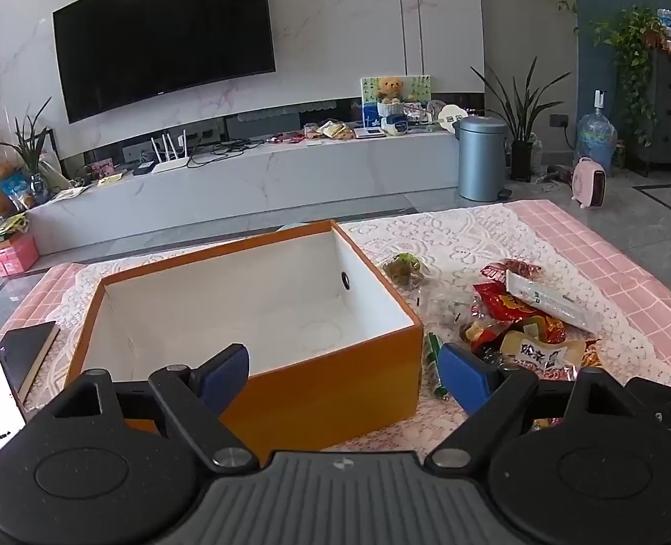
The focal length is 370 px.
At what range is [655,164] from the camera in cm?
191.8

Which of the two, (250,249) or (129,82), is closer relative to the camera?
(250,249)

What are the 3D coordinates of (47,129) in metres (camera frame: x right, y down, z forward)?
(-1.749, -0.841, 1.631)

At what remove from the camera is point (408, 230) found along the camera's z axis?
0.669 metres

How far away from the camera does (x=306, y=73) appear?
5.778 ft

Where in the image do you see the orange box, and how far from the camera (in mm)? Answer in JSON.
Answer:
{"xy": [331, 377], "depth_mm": 274}

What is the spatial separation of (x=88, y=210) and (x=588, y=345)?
7.068ft

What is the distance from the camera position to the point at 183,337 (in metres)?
0.452

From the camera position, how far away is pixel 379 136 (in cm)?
177.9

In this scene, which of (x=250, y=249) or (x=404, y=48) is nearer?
(x=250, y=249)

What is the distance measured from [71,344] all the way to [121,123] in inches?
70.28

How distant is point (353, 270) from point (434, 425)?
0.621 ft

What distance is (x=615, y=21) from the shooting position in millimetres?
1587

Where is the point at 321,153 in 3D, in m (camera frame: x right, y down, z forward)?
(-0.067, -0.575, 1.751)

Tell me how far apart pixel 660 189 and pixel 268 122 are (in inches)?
101.47

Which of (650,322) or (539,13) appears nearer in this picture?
(650,322)

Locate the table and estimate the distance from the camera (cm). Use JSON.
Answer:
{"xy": [590, 258], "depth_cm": 52.5}

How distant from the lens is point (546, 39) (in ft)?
5.726

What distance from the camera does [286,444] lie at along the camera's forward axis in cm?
30.0
